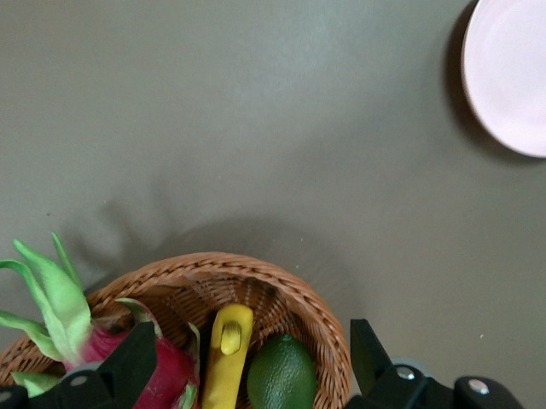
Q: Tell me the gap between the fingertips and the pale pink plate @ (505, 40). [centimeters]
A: About 37.4 cm
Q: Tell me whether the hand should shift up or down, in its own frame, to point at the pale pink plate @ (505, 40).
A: Up
